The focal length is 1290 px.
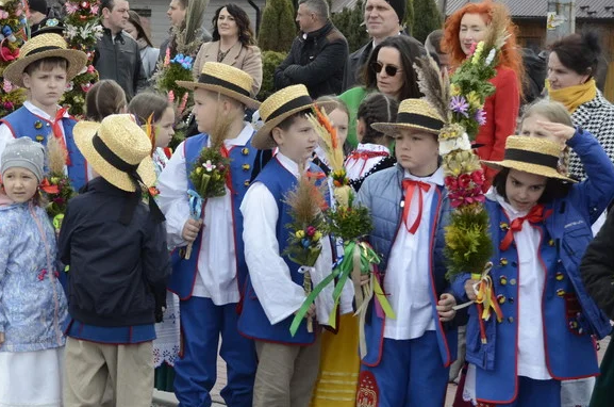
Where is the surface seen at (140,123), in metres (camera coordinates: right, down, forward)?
(-0.94, -0.45, 7.23)

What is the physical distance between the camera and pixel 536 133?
18.8ft

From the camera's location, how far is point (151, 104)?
7311 millimetres

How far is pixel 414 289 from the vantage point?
5.87 m

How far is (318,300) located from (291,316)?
0.50 ft

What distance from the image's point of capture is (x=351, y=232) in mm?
5834

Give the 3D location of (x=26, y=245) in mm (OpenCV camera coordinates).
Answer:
(-1359, 204, 6161)

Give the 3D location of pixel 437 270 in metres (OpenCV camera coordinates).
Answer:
(0.59, 0.30, 5.89)

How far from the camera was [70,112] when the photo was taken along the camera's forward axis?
25.6 ft

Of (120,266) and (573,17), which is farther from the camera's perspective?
(573,17)

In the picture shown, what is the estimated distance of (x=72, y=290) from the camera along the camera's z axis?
589 cm

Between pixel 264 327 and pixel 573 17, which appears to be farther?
pixel 573 17

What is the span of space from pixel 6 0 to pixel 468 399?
3.73m

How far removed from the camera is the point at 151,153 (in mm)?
6661

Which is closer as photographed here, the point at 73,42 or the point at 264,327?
the point at 264,327

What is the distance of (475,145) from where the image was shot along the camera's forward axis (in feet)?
23.2

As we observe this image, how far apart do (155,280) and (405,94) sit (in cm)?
191

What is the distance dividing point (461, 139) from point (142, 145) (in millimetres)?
1450

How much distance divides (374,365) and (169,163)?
1.51m

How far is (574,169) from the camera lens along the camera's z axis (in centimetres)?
635

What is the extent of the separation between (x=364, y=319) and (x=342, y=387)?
0.52 metres

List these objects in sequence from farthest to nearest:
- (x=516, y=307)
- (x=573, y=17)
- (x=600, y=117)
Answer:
1. (x=573, y=17)
2. (x=600, y=117)
3. (x=516, y=307)

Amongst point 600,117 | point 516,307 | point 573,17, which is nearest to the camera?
point 516,307
